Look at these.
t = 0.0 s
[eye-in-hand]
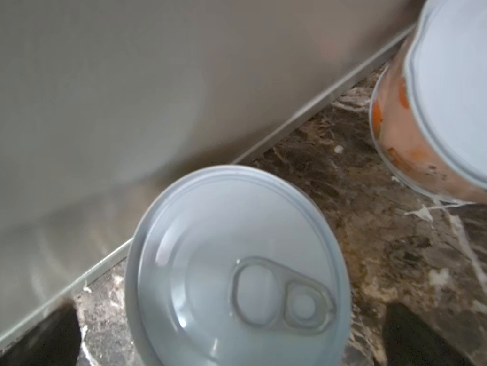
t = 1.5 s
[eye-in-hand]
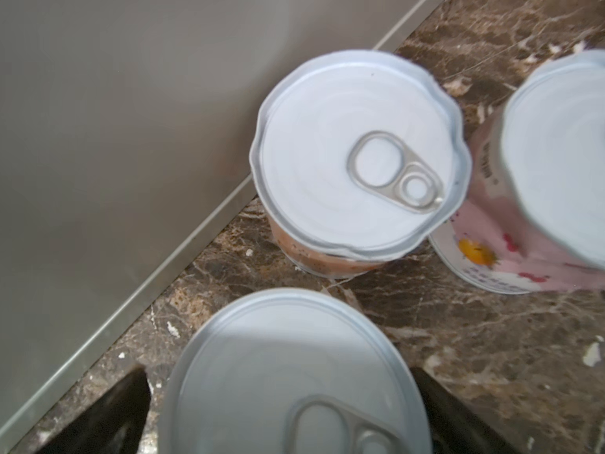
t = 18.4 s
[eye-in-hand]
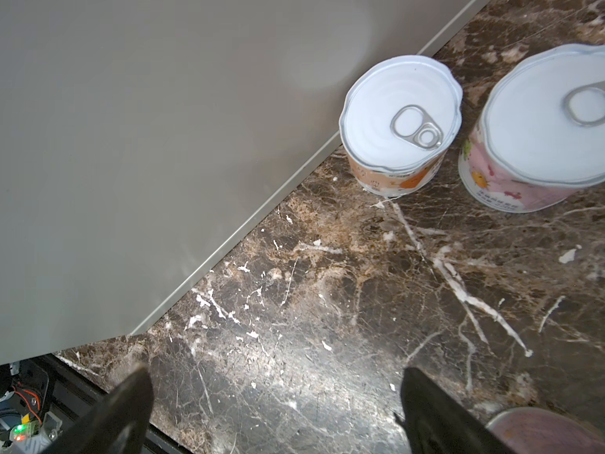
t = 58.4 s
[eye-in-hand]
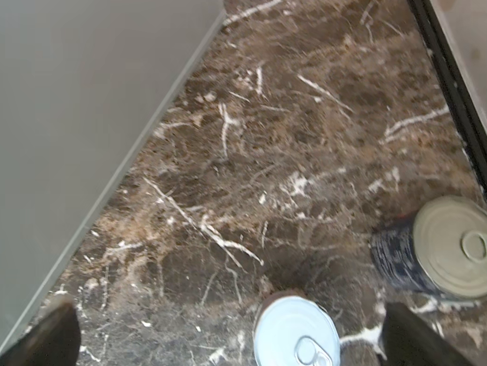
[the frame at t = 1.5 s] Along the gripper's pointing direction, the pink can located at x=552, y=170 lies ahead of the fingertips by 2.3 centimeters.
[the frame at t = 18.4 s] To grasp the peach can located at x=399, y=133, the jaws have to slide right.
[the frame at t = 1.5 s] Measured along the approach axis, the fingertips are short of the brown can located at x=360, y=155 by 3.2 centimeters.
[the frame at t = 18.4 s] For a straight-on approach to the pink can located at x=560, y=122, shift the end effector 15.6 centimeters to the right and 7.3 centimeters up.
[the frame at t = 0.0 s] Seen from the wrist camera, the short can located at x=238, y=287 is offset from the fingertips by 0.4 centimeters to the right.
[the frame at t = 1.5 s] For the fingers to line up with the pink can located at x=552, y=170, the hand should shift 9.1 centimeters to the right.
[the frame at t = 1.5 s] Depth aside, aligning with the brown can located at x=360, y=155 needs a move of 3.1 centimeters to the right and 6.8 centimeters up.
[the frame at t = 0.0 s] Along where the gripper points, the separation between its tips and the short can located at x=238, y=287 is 1.1 centimeters.
